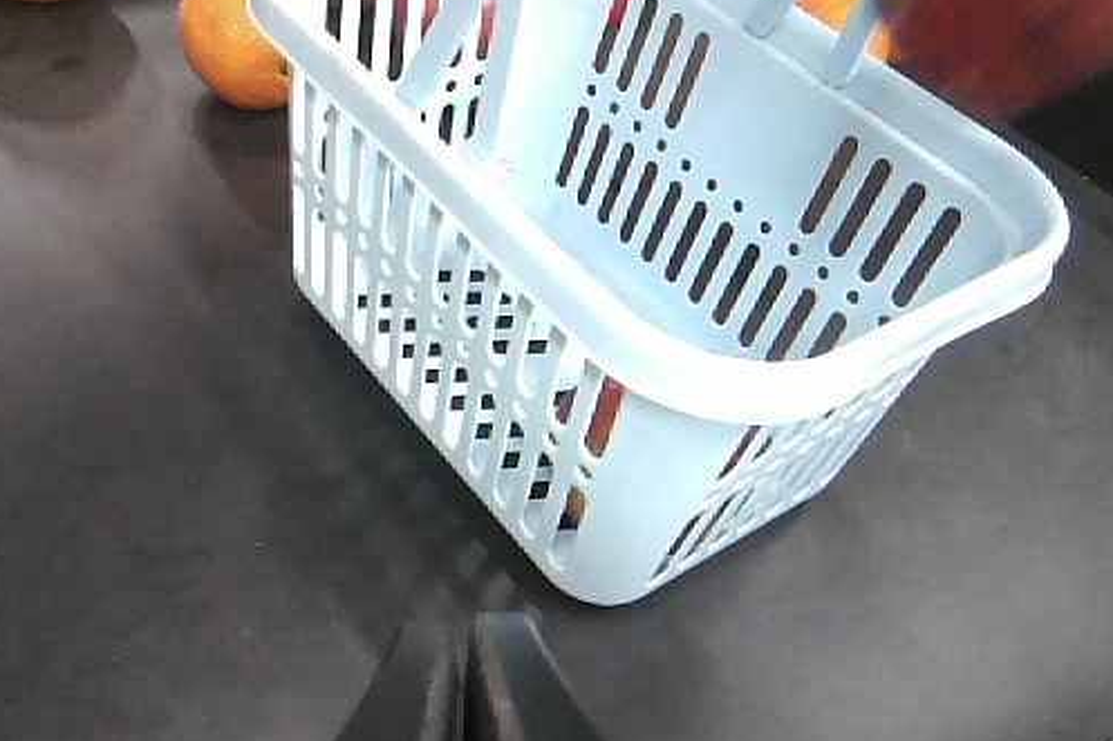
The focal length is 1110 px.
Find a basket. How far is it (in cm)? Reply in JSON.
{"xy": [646, 240], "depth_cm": 55.6}
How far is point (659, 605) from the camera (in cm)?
44.6
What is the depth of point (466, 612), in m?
0.429
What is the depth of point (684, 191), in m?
0.523
